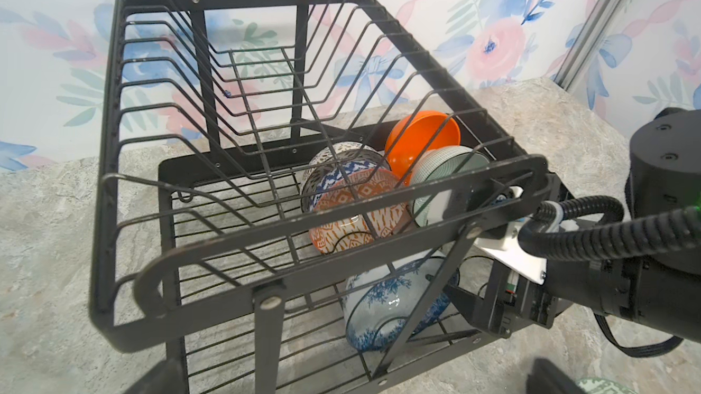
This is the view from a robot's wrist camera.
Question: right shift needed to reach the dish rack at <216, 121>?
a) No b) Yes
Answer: a) No

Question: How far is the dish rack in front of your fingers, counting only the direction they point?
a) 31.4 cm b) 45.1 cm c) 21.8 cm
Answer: a) 31.4 cm

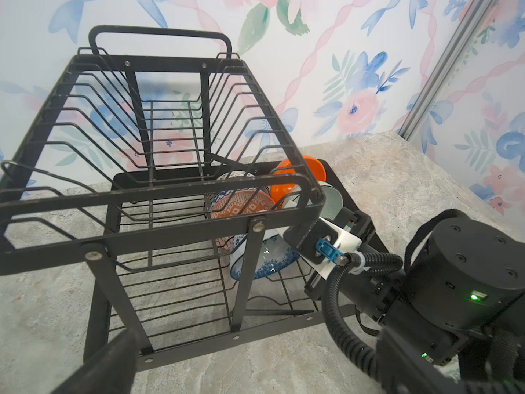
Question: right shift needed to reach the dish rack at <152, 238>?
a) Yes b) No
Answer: b) No

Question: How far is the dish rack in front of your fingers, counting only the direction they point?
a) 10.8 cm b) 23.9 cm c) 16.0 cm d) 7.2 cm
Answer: d) 7.2 cm

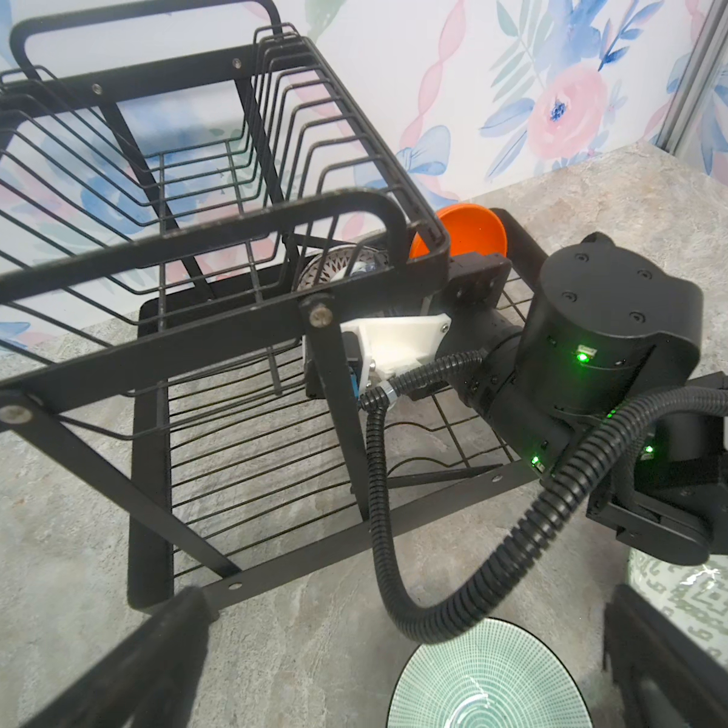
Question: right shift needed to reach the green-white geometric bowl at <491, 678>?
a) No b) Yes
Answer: b) Yes

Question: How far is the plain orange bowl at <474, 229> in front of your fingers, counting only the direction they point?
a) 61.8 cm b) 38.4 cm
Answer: b) 38.4 cm

